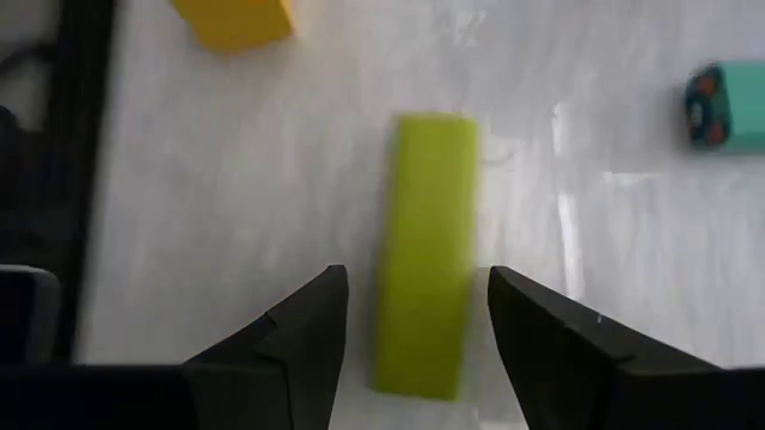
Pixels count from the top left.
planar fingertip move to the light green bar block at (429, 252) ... Right: 0 cm; up: 1 cm
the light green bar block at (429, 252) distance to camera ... 10 cm
